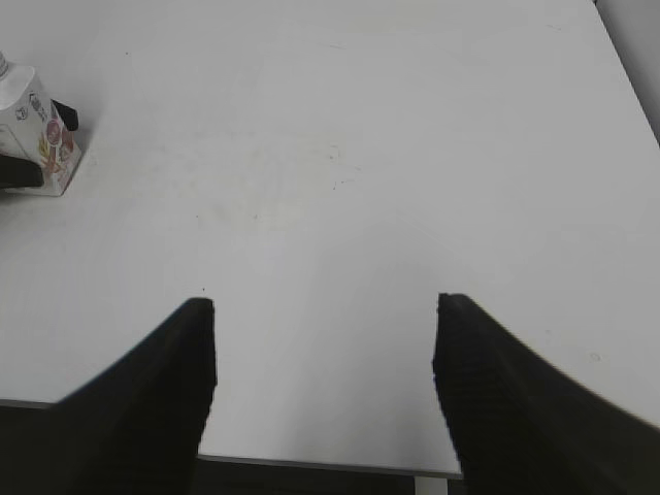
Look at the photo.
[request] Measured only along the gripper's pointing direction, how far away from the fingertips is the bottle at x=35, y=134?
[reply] 12.0 inches in the pointing direction.
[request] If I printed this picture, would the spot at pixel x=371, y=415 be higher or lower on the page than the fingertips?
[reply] The spot at pixel x=371, y=415 is lower in the picture.
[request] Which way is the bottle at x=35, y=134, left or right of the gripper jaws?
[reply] Left.
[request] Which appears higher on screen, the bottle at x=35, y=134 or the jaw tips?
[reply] The bottle at x=35, y=134 is higher in the photo.
